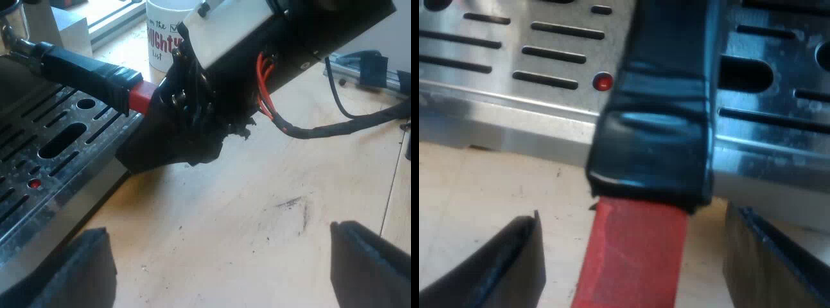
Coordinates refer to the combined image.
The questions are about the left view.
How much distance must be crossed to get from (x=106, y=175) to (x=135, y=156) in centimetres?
9.1

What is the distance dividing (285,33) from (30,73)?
299mm

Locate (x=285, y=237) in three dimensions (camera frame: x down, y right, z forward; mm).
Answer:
(72, 72, 381)

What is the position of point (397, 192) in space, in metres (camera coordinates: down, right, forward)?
(0.032, 0.208, 0.437)

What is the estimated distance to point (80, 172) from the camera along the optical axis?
345mm

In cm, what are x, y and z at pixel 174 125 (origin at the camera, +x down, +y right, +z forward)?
(-2.5, -2.4, 26.1)

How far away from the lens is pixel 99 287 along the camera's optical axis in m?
0.11

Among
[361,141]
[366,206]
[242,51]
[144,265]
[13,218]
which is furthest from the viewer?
[361,141]

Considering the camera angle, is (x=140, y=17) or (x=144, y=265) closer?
(x=144, y=265)

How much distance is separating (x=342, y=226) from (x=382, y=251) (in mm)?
17

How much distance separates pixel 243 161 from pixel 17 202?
0.24 metres

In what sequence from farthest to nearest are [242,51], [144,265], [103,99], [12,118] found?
[12,118] → [144,265] → [103,99] → [242,51]

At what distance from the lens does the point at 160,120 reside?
26.2 cm

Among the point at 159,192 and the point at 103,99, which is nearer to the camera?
the point at 103,99

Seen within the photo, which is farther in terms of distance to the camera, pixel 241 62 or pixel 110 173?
pixel 110 173

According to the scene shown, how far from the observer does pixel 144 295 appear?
32.8 centimetres

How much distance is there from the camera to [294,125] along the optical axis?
20.08 inches

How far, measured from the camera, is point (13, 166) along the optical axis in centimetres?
34.2

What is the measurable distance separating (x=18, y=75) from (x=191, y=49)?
0.24m

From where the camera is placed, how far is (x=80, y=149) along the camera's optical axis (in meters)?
0.36

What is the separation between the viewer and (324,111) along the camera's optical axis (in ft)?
1.76

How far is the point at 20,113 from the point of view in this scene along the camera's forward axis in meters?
0.39

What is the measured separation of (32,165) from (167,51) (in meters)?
0.28
